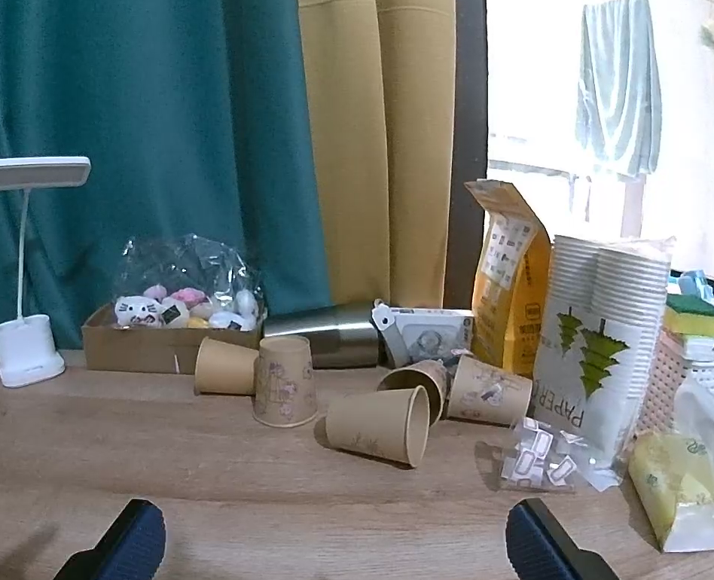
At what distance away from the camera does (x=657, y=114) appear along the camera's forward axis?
1.267m

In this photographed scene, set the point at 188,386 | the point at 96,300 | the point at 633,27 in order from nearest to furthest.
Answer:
the point at 188,386 → the point at 96,300 → the point at 633,27

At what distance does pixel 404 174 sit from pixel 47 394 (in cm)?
55.6

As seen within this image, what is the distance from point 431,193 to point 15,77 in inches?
26.11

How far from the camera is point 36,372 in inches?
21.23

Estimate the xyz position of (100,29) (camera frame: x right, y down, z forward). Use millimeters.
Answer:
(-372, -419, 547)

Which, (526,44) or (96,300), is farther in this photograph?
(526,44)

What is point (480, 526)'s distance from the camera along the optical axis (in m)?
0.325

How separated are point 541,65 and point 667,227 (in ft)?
2.560

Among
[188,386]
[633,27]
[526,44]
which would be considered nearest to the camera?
[188,386]

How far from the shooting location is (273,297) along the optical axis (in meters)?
0.658

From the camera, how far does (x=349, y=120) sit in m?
0.572

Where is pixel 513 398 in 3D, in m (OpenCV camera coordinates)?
(0.166, 0.109, 0.462)

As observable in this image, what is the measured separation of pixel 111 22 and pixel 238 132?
0.280 meters

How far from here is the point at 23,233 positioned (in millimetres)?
528

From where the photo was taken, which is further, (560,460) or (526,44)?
(526,44)

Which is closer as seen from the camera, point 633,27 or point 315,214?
point 315,214

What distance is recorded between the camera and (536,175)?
1848 millimetres

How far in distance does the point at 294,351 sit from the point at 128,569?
0.403 meters

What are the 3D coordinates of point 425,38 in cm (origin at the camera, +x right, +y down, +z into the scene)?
(9.2, -33.7, 54.8)

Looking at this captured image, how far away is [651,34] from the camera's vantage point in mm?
1193

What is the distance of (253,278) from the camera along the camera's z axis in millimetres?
662

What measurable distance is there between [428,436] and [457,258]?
367mm
